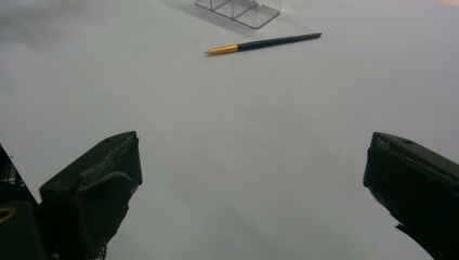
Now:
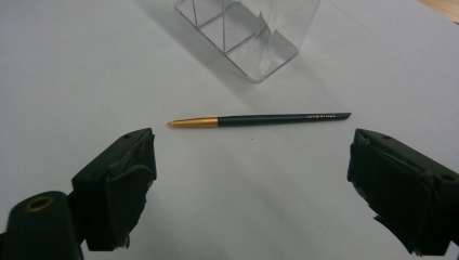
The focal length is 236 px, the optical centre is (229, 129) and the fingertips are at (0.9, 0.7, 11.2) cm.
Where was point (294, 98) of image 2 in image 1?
[283, 33]
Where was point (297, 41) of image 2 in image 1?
[277, 7]
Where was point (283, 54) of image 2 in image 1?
[270, 14]
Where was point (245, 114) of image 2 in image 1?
[255, 41]
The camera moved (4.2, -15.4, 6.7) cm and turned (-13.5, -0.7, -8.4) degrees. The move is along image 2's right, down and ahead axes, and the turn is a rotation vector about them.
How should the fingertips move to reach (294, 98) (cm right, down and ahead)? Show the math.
In image 1: (283, 33)
Lens distortion: small
Corrected for the turn = (283, 33) rotated by (13.5, 0.7, 8.4) degrees = (313, -29)
Shift in y = -29 - 98 = -127 px
Pixels from centre = -29 - 129 = -158 px
Depth = (focal length * move down - pixels from centre * move ahead) / shift = (236 * (-15.4) - (-158) * 6.7) / (-127) = (-3634.4 - (-1058.6)) / (-127) = -2575.8 / (-127) = 20.3 cm
Right of the camera = (x - centre x) * depth / focal length = (294 - 229) * 20.3 / 236 = 5.6 cm
Down from the camera = (y - centre y) * depth / focal length = (98 - 129) * 20.3 / 236 = -2.7 cm
From the fingertips = (right, down, depth) - fingertips = (5.6, -2.7, 20.3) - (0.9, 0.7, 11.2) = (4.7, -3.4, 9.1) cm
Between the fingers? no
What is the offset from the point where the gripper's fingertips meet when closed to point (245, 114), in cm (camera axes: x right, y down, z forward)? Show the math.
In image 1: (255, 41)
Lens distortion: small
Corrected for the turn = (255, 41) rotated by (13.5, 0.7, 8.4) degrees = (280, -24)
Shift in y = -24 - 114 = -138 px
Pixels from centre = -24 - 129 = -153 px
Depth = (focal length * move down - pixels from centre * move ahead) / shift = (236 * (-15.4) - (-153) * 6.7) / (-138) = (-3634.4 - (-1025.1)) / (-138) = -2609.3 / (-138) = 18.9 cm
Right of the camera = (x - centre x) * depth / focal length = (245 - 229) * 18.9 / 236 = 1.3 cm
Down from the camera = (y - centre y) * depth / focal length = (114 - 129) * 18.9 / 236 = -1.2 cm
From the fingertips = (right, down, depth) - fingertips = (1.3, -1.2, 18.9) - (0.9, 0.7, 11.2) = (0.4, -1.9, 7.7) cm
Between the fingers? no
